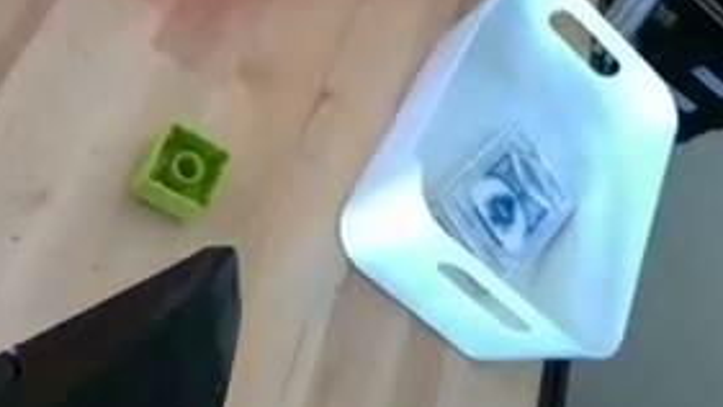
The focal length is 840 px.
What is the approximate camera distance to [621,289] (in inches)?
16.67

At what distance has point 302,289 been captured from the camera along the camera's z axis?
0.410 meters

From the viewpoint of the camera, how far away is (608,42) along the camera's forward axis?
0.485 metres

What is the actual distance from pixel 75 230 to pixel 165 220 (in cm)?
3.9

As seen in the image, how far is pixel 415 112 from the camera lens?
0.433 m

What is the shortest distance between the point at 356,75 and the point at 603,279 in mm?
175

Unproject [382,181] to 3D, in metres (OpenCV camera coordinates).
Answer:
(0.011, -0.011, 0.403)

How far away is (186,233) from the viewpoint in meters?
0.386

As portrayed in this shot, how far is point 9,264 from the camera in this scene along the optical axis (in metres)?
0.342

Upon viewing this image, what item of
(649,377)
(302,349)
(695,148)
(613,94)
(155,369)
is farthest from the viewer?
(695,148)

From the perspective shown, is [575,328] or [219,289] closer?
[219,289]

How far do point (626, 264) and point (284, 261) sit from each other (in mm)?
178

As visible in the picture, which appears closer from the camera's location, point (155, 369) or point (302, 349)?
point (155, 369)

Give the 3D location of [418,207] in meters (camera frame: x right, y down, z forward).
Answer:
(0.025, 0.001, 0.366)

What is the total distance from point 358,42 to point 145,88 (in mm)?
132

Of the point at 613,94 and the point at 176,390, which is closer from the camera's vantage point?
the point at 176,390

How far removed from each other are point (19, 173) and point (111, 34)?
7.9 centimetres

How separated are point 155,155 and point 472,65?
0.212 meters

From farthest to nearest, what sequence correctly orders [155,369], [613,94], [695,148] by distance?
[695,148]
[613,94]
[155,369]

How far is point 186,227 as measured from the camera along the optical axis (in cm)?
38.6

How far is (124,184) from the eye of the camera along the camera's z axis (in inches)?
14.78

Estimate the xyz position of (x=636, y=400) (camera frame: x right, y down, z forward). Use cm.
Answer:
(57.7, 41.0, 173.0)

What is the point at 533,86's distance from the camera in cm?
51.2
